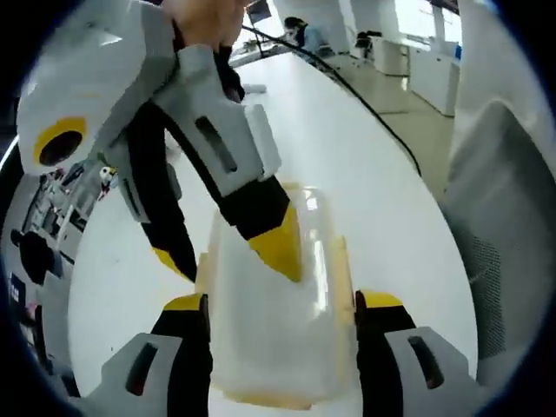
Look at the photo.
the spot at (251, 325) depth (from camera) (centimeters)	16.6
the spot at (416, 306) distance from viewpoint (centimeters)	13.0
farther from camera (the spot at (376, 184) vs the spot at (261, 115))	spot at (376, 184)
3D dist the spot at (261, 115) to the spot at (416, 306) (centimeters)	20.8
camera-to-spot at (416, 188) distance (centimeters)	20.3
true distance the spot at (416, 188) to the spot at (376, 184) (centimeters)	6.1
